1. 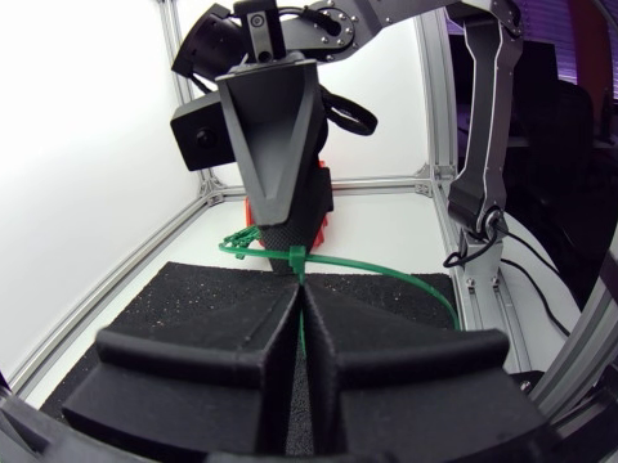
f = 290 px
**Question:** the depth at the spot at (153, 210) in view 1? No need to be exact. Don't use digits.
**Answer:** Seven hundred twenty-nine millimetres

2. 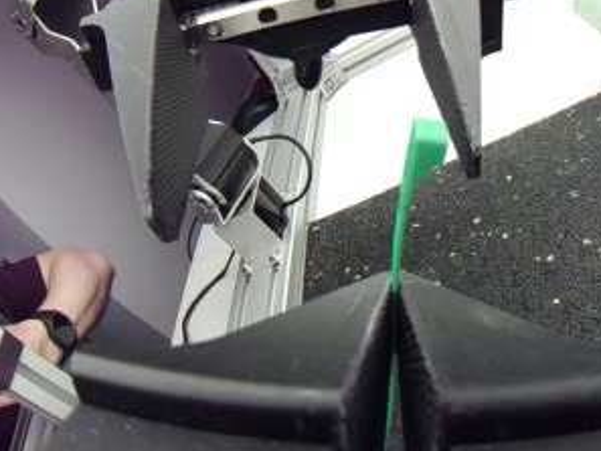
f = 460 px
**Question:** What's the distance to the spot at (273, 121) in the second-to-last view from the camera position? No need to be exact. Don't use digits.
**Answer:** One hundred thirty millimetres

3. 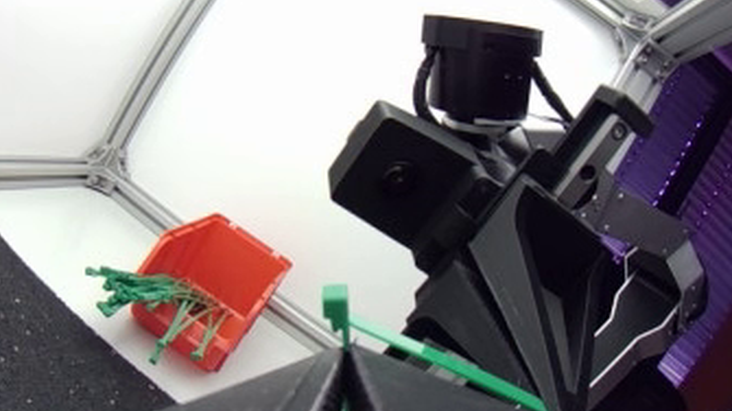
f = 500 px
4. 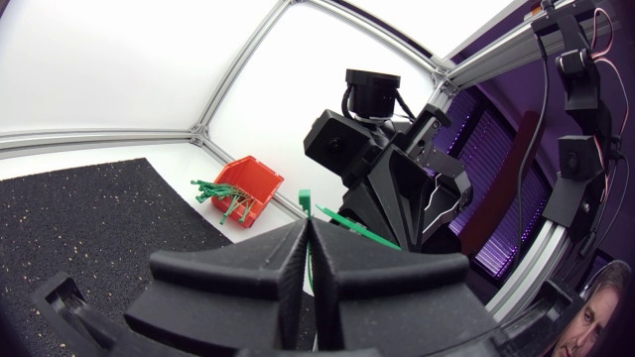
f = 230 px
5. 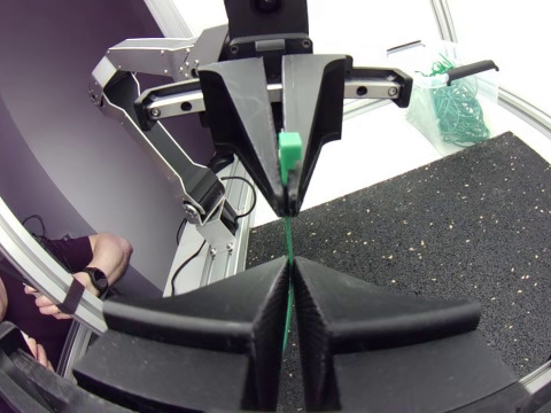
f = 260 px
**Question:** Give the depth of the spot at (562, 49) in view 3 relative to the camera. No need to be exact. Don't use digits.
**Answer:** Seven hundred sixty-nine millimetres

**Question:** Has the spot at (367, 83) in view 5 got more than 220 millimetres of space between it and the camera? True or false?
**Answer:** False

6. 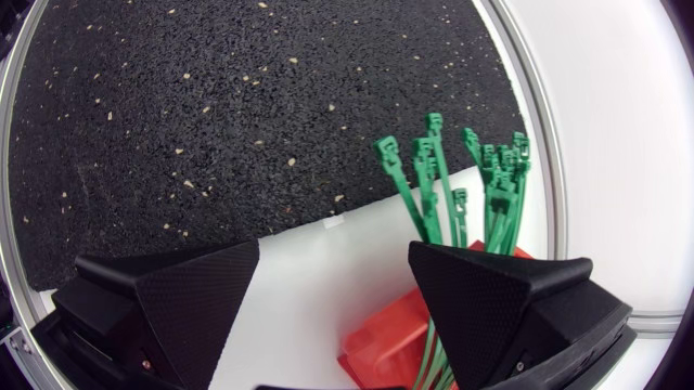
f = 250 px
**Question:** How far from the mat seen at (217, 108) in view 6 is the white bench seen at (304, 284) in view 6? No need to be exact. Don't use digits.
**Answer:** One hundred twenty-seven millimetres

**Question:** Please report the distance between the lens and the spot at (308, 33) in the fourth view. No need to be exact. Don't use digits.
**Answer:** Seven hundred eighty-one millimetres

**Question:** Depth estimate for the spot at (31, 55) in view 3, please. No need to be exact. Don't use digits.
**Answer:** Five hundred sixty-two millimetres

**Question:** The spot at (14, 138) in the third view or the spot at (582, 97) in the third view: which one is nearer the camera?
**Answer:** The spot at (14, 138) in the third view

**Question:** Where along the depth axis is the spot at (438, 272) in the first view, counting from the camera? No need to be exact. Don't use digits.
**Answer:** Four hundred sixty-seven millimetres

